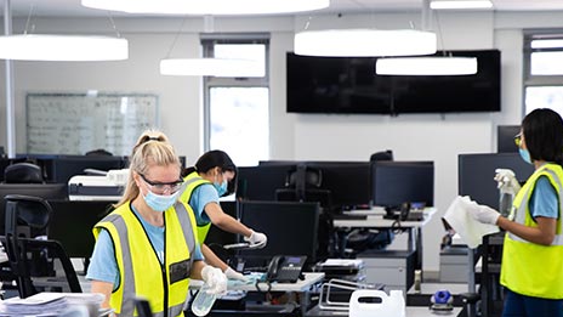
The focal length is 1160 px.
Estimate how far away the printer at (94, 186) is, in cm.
695.7
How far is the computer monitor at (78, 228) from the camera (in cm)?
608.6
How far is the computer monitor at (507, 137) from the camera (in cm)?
907.0
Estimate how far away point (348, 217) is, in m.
9.64
